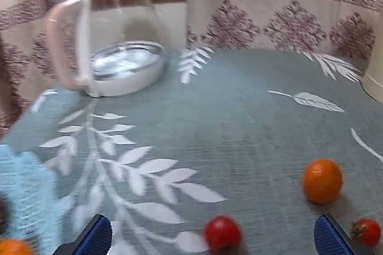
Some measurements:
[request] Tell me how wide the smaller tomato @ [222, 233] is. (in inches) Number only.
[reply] 1.1
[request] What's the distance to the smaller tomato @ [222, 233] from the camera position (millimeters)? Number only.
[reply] 170
